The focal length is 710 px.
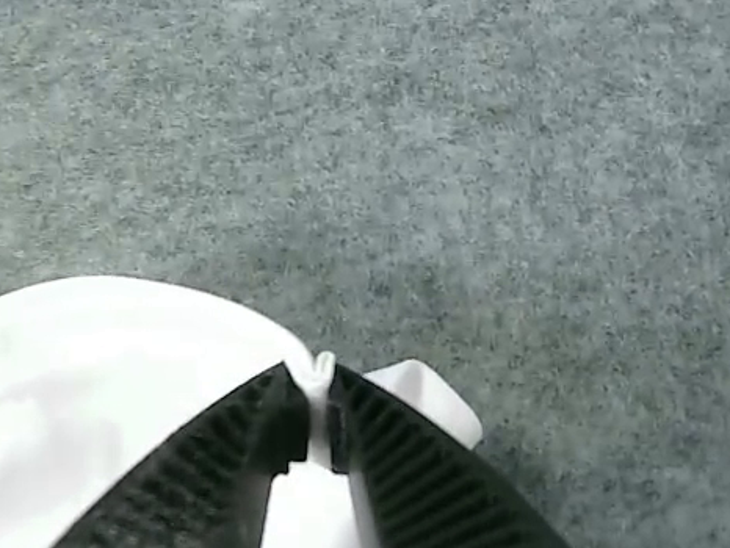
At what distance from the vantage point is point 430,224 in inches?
7.31

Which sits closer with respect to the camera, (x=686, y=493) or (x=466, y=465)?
(x=466, y=465)

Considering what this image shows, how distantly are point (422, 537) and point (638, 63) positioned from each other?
152mm

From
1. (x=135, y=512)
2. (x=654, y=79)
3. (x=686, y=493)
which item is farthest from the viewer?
(x=654, y=79)

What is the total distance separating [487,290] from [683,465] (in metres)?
0.059

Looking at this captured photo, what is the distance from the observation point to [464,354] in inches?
6.81

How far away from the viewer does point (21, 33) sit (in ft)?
0.757

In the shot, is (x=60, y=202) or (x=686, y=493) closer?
(x=686, y=493)

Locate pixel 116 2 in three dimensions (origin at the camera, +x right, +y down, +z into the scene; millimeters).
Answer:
(-79, -86, 229)

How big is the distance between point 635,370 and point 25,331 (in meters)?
0.144

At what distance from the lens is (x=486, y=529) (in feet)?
0.302

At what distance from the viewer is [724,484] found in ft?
0.510

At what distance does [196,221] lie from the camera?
19.8 centimetres

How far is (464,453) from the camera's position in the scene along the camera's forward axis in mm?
107

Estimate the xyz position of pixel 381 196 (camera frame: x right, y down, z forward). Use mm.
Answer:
(4, -21, 191)

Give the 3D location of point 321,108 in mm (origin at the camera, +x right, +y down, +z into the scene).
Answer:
(-12, -47, 204)

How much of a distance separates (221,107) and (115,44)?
4.4cm

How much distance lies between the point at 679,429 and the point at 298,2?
159mm

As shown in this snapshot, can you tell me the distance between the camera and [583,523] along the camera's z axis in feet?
0.515

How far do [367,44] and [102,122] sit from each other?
8.2 cm

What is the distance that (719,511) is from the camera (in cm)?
15.4

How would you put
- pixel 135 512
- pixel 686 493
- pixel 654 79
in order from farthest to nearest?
pixel 654 79
pixel 686 493
pixel 135 512

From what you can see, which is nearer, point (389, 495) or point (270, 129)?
point (389, 495)
